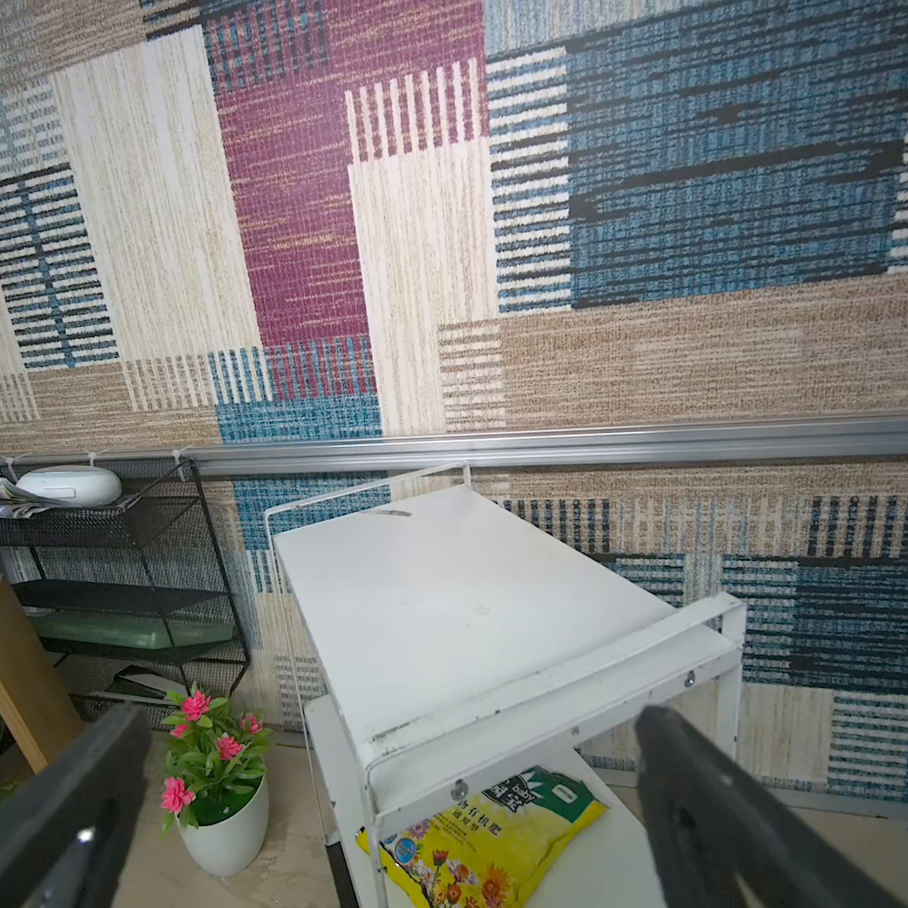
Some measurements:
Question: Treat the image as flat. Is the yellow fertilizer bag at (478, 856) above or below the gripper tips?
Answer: below

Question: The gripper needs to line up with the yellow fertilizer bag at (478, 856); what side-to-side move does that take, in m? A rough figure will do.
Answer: right 0.06 metres

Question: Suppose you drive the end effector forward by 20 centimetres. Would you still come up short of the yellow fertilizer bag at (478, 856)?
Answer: no

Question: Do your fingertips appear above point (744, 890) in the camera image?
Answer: yes

